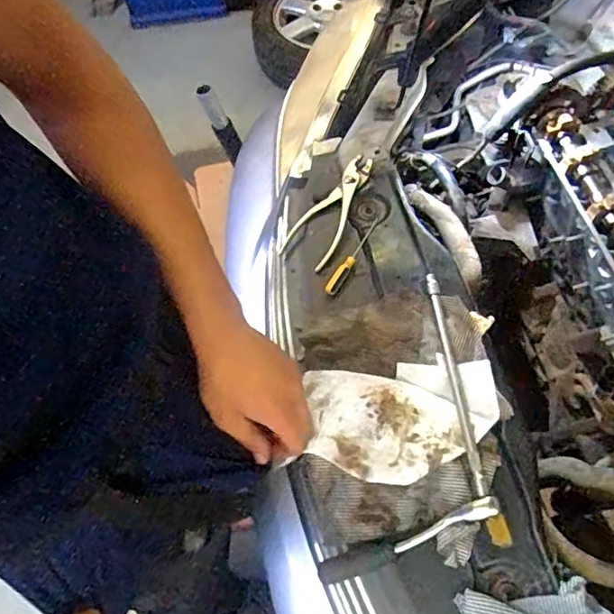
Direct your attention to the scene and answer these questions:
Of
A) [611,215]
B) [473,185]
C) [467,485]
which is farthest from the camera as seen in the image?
[473,185]

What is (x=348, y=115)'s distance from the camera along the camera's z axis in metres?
0.874

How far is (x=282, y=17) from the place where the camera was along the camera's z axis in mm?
2037

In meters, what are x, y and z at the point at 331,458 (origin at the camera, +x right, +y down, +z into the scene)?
(0.030, 0.170, 0.637)

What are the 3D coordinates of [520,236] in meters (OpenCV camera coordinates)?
(0.395, -0.130, 0.969)

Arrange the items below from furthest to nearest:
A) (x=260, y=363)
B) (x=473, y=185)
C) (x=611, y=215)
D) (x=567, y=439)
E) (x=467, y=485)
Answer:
1. (x=473, y=185)
2. (x=567, y=439)
3. (x=611, y=215)
4. (x=467, y=485)
5. (x=260, y=363)

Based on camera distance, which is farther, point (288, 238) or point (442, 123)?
point (442, 123)

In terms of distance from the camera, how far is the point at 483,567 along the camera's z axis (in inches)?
23.02

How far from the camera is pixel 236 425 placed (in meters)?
0.521

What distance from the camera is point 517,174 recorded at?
35.35 inches

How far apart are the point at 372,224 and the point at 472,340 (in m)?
0.228

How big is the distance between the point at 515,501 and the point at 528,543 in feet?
0.133

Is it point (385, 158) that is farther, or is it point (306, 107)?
point (306, 107)

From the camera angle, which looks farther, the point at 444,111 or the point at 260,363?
the point at 444,111

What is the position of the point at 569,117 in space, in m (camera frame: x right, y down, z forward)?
(0.417, -0.300, 0.809)

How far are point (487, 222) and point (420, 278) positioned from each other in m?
0.343

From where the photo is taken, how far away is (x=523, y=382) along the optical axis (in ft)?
3.632

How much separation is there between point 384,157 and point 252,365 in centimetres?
45.1

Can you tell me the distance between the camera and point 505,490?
59.5cm

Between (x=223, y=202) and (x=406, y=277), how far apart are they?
154.8 cm

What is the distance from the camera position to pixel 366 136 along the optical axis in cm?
83.0

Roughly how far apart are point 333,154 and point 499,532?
1.883ft

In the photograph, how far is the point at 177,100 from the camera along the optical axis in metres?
2.348
